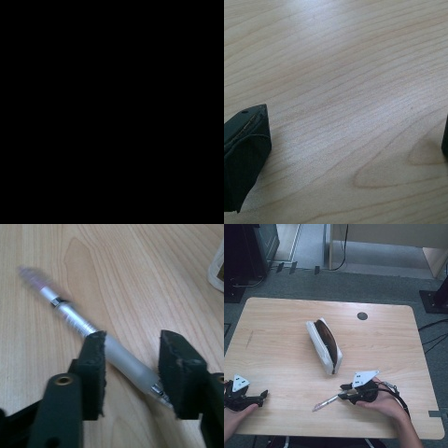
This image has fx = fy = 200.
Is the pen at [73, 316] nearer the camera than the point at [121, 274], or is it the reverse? The pen at [73, 316].
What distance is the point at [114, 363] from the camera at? Approximately 10.0 cm.
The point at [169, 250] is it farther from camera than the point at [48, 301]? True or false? True.
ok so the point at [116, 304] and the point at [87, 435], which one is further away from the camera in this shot The point at [116, 304].
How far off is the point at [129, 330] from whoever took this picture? Approximately 12.5 cm.
